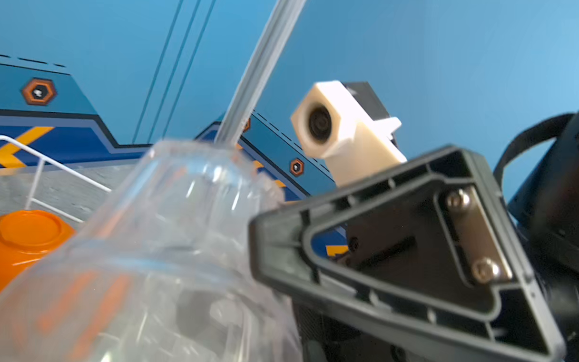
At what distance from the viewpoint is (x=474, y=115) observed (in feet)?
2.042

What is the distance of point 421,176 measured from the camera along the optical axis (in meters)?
0.104

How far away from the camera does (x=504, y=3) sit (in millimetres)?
580

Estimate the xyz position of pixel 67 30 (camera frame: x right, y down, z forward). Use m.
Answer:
(-0.323, -0.206, 0.466)

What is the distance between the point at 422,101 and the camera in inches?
26.21

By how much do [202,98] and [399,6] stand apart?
0.478m

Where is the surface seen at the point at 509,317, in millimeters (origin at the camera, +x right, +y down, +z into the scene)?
(60, 34, 86)

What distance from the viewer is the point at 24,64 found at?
44.9 cm

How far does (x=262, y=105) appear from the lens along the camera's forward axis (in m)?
0.855

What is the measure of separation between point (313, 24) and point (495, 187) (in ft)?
2.448

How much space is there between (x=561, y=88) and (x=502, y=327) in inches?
25.74

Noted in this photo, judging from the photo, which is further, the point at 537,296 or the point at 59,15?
the point at 59,15

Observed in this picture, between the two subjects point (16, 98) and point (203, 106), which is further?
point (203, 106)

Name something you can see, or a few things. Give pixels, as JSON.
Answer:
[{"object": "clear glass", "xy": [142, 317]}]

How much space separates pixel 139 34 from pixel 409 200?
0.587 meters

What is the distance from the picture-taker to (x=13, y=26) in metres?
0.416

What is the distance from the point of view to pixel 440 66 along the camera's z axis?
2.105 ft

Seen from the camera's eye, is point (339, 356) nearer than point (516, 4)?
Yes
